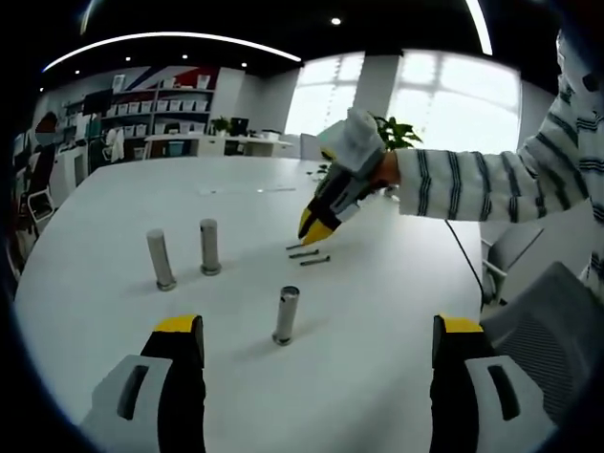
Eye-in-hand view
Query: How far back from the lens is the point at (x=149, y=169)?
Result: I'd say 22.6 inches.
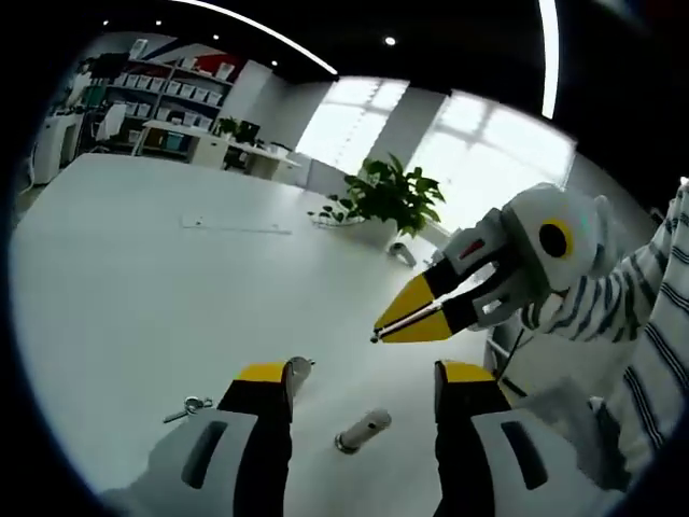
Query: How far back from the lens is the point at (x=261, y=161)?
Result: I'd say 122.3 inches.
